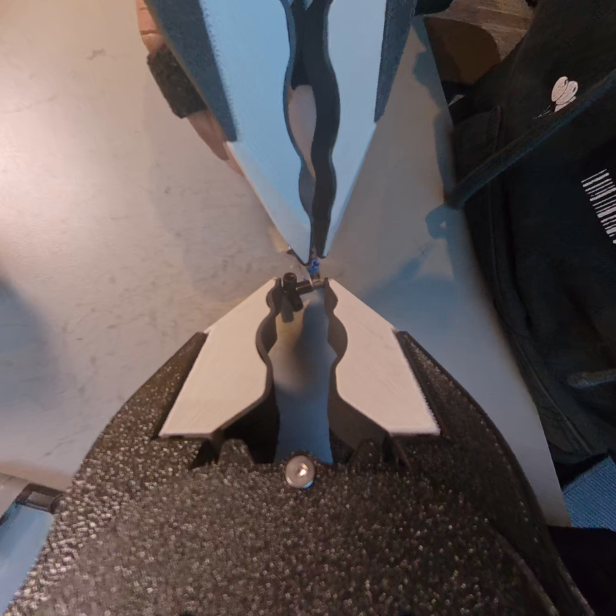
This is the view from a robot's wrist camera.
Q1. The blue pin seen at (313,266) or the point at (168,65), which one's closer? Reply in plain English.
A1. The point at (168,65) is nearer.

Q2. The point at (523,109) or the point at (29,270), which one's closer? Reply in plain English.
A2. The point at (29,270) is nearer.

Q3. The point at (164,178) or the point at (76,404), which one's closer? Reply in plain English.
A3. The point at (76,404) is nearer.

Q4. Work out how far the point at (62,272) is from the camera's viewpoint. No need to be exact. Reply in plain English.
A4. The point at (62,272) sits about 13 centimetres away.

